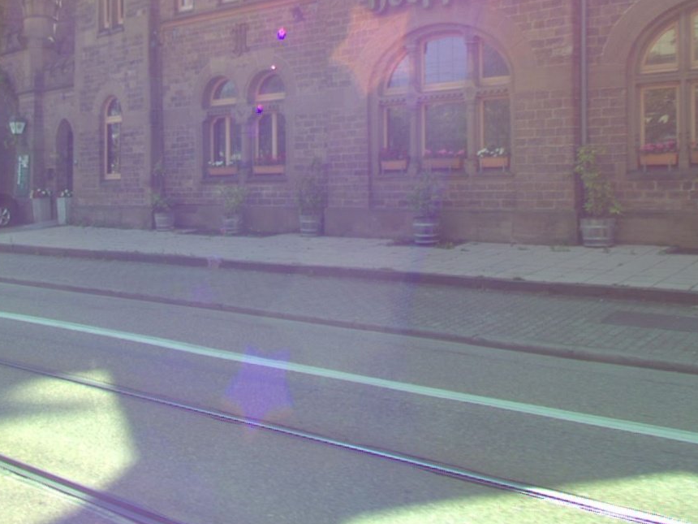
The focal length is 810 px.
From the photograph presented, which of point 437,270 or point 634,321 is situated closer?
point 634,321

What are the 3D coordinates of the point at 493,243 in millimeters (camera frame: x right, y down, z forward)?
(2512, -350, 14967)

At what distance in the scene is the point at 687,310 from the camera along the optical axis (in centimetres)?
970

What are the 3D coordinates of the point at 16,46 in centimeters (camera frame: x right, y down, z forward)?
(-1090, -681, 2489)

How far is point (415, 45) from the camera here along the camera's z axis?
15.7 m

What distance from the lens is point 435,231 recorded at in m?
15.1

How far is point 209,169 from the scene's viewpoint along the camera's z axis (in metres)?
19.3

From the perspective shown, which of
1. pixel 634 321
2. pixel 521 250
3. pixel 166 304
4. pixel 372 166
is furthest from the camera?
pixel 372 166

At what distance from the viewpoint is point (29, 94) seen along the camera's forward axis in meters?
23.6

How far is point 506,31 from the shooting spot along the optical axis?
1459 centimetres

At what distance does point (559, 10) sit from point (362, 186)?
16.0 ft

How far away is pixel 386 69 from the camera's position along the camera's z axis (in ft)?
53.1

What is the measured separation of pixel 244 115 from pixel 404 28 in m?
4.67

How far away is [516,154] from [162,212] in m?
8.90

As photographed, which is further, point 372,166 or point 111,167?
point 111,167

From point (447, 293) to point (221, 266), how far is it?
4.50 meters

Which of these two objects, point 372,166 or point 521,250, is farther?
point 372,166

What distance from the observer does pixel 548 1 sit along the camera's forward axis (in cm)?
1417

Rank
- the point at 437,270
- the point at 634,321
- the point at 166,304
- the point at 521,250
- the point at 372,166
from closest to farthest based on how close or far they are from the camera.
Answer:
1. the point at 634,321
2. the point at 166,304
3. the point at 437,270
4. the point at 521,250
5. the point at 372,166

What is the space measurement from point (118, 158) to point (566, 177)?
11.6m

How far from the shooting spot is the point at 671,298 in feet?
32.9

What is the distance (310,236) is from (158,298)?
6201 millimetres

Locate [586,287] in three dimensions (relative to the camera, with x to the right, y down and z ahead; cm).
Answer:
(287, 27, 1061)
